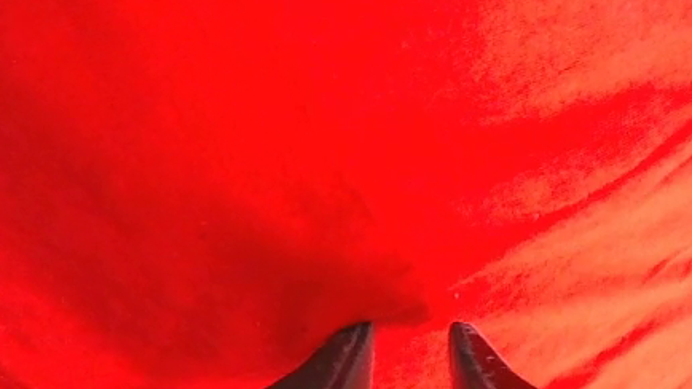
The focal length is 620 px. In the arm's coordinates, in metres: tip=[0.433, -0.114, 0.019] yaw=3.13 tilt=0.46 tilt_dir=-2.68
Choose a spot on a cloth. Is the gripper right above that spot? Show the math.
Cloth: pixel (231, 110)
Where the gripper would land: (405, 331)
Offset right in the picture ≈ -0.031 m
Offset up in the picture ≈ 0.062 m
Picture right, in the arm's axes = (cos(yaw), sin(yaw)) = (cos(3.13), sin(3.13)) = (-1.000, 0.012)
Picture up, in the arm's axes = (-sin(yaw), cos(yaw)) = (-0.012, -1.000)
Move = offset right * picture right + offset up * picture up = -0.031 * (-1.000, 0.012) + 0.062 * (-0.012, -1.000) = (0.030, -0.062) m
New position = tip + move = (0.433, -0.114) + (0.030, -0.062) = (0.463, -0.176) m
Distance to move = sqrt(0.030^2 + (-0.062)^2) = 0.069 m
Lined up (within 0.02 m)? 0.069 >= 0.02, so no
